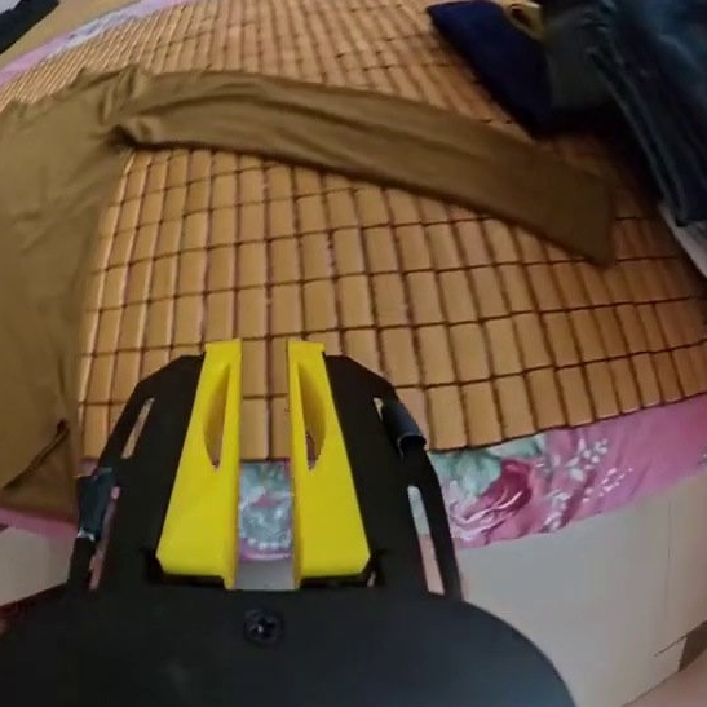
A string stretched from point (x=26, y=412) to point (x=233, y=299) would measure nine inches.
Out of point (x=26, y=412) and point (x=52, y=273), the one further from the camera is point (x=52, y=273).
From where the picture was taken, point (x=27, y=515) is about nine inches away.
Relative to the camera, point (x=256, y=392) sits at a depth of ten inches.
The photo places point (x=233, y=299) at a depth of eleven inches.
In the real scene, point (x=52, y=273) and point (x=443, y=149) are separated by sixteen inches, point to point.
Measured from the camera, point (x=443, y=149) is thirteen inches away.
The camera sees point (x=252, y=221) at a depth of eleven inches.
